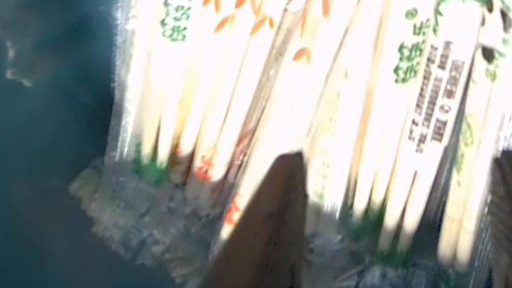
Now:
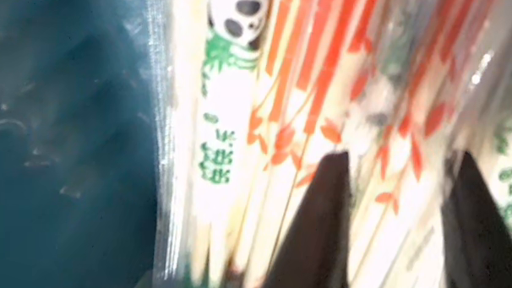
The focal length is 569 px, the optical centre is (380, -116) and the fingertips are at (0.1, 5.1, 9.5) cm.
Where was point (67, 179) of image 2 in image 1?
[20, 62]
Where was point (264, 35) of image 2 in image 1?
out of view
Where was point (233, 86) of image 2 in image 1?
out of view
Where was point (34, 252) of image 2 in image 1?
out of view
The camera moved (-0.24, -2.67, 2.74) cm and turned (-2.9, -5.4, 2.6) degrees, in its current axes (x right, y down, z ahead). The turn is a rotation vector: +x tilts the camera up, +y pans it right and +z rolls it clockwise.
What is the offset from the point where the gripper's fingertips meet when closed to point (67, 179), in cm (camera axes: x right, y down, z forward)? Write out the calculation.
Match in image 1: (20, 62)
Lens distortion: small
With the camera's turn undone = (20, 62) rotated by (2.9, 5.4, -2.6) degrees = (103, 36)
Disparity in y = 36 - 179 = -143 px
Pixels from centre = 36 - (-116) = 152 px
Depth = (focal length · move down - pixels from centre · move ahead) / disparity = (569 · (-2.67) - 152 · 2.74) / (-143) = (-1519.23 - 416.48) / (-143) = -1935.71 / (-143) = 13.5 cm
Right of the camera ≈ -7.4 cm
Down from the camera ≈ 6.6 cm
From the fingertips = (right, down, depth) - fingertips = (-7.4, 6.6, 13.5) - (0.1, 5.1, 9.5) = (-7.5, 1.5, 4.0) cm
Between the fingers? no
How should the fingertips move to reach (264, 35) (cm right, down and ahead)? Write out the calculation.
Match in image 1: out of view, so can't triangulate
Depth by eye ≈ 9.7 cm
Right of the camera ≈ -2.0 cm
Down from the camera ≈ 2.4 cm
From the fingertips = (right, down, depth) - fingertips = (-2.0, 2.4, 9.7) - (0.1, 5.1, 9.5) = (-2.1, -2.7, 0.2) cm
Between the fingers? no
